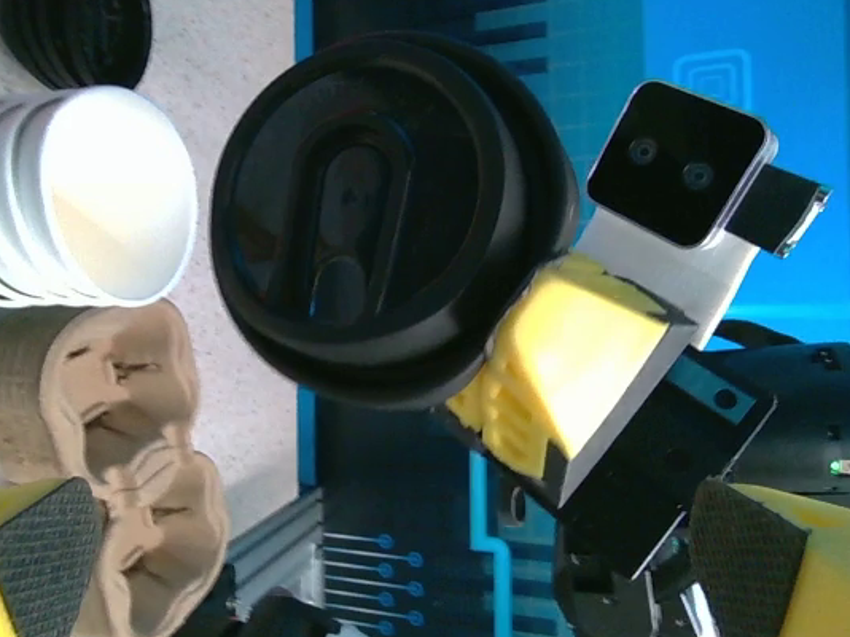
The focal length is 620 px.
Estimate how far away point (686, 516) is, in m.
0.17
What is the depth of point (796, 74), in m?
0.64
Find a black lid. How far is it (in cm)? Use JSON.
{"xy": [376, 249], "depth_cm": 13.1}
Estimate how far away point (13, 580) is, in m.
0.07
